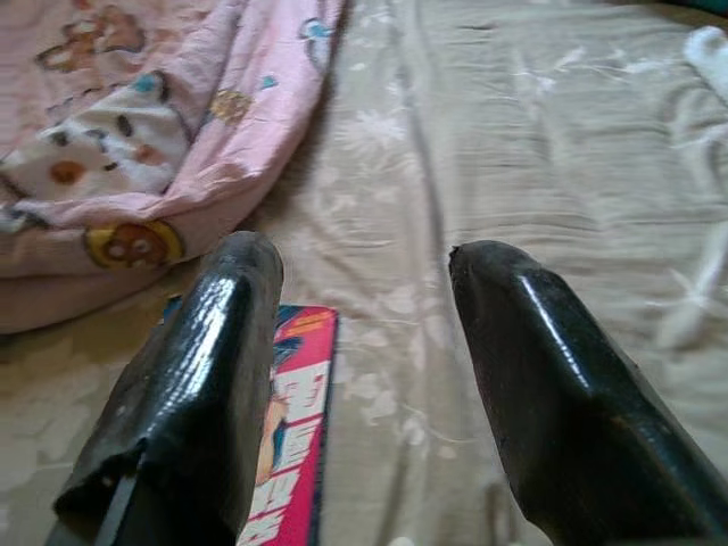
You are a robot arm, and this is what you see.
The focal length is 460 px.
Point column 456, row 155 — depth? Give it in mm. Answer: 513 mm.
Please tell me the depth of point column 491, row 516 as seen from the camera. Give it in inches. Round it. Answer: 11 in.
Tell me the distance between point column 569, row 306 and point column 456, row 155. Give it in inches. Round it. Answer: 19 in.
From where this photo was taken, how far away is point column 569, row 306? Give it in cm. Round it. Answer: 7 cm.
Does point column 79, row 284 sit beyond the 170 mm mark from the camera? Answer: Yes.
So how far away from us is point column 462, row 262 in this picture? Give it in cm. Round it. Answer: 9 cm.
